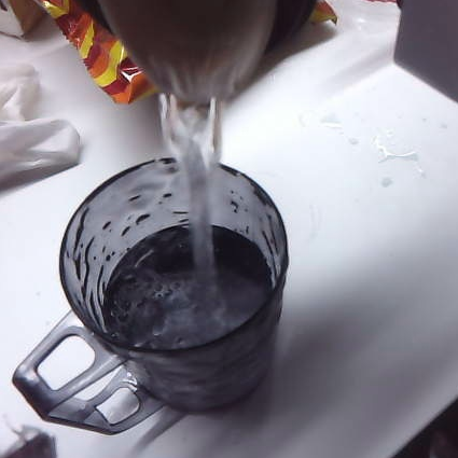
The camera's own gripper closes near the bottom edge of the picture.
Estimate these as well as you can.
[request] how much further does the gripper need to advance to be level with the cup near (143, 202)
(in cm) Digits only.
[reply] 11.4
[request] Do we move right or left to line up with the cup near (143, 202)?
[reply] left
